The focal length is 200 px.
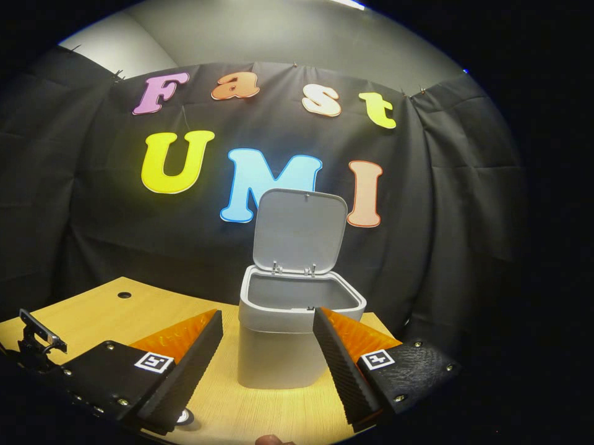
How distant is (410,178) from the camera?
31.16 inches

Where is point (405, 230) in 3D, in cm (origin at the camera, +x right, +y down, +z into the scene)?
(49.1, 3.5, 78.8)

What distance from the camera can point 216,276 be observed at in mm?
666

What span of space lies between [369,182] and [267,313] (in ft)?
2.29

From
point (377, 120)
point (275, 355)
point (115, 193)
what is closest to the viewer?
point (275, 355)

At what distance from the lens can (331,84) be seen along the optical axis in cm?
72.7

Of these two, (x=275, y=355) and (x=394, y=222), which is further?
(x=394, y=222)

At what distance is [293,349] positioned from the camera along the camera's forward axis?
249 millimetres

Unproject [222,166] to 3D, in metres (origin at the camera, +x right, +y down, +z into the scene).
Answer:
(-0.262, -0.232, 0.647)

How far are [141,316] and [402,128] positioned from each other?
1.40 m

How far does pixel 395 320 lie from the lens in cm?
78.6

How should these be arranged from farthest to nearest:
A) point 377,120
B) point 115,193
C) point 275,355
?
point 377,120, point 115,193, point 275,355

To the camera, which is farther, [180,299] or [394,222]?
[394,222]

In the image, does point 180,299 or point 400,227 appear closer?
point 180,299

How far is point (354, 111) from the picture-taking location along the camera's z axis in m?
0.75

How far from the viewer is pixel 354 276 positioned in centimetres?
76.0

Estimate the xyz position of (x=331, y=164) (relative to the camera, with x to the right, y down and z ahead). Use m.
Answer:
(0.137, -0.252, 0.720)

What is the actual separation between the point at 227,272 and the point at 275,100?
0.81 m

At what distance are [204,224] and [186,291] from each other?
0.33 metres

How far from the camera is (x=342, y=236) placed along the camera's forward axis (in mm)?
446

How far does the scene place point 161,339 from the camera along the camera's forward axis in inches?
2.82

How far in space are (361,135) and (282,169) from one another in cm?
40.1

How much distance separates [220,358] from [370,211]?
0.76m
